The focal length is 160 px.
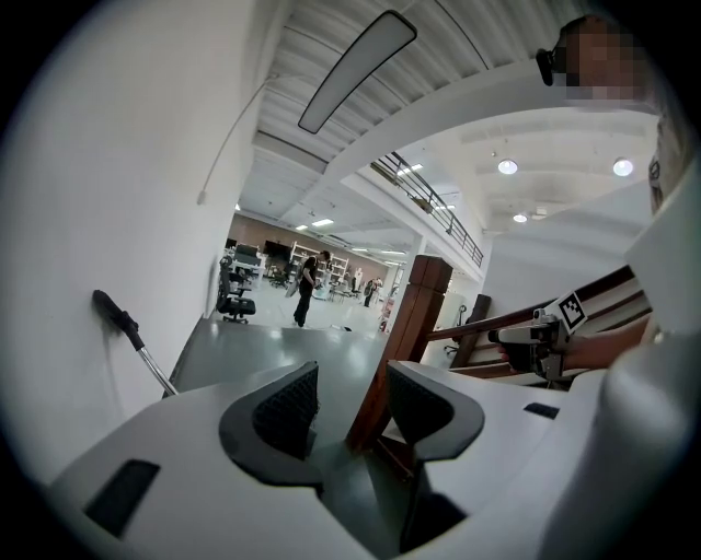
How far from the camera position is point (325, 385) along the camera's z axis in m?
1.427

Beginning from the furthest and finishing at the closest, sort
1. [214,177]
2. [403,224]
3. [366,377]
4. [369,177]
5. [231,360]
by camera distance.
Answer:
[403,224] → [369,177] → [366,377] → [231,360] → [214,177]

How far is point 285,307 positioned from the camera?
4122mm

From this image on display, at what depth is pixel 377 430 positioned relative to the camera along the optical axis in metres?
0.807

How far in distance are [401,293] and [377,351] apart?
169.1 centimetres

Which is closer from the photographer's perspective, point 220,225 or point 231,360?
point 231,360

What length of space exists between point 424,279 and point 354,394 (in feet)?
4.239

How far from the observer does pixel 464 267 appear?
5.171 m

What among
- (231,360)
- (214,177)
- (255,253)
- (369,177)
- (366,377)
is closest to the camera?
(214,177)

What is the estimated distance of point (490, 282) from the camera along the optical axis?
1.578 metres

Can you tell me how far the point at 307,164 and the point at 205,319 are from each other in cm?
253.3

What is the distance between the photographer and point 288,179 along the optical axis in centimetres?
295.8

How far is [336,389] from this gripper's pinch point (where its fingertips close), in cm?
161.6

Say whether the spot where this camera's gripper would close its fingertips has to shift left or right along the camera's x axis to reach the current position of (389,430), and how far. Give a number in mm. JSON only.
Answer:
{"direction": "right", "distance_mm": 271}

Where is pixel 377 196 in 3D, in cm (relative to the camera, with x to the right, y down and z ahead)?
(48.7, -154.2, 267.9)

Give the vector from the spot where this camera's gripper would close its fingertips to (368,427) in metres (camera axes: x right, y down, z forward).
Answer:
(0.107, 0.806, 0.700)

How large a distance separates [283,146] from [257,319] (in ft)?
9.662

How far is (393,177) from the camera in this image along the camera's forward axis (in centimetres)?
301.4

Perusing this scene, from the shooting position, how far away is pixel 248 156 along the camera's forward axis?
5.983 ft

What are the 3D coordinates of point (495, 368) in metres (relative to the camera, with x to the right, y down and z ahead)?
(0.558, 0.322, 0.471)

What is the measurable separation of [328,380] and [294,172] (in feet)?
10.886

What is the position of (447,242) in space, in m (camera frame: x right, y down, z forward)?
(2.684, -1.154, 4.093)

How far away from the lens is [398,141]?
1.184 meters

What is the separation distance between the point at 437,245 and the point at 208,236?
4589 millimetres

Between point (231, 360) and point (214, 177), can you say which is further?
point (231, 360)

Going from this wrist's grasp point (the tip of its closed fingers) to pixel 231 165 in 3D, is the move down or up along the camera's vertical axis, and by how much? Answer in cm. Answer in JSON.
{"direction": "up", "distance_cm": 129.3}
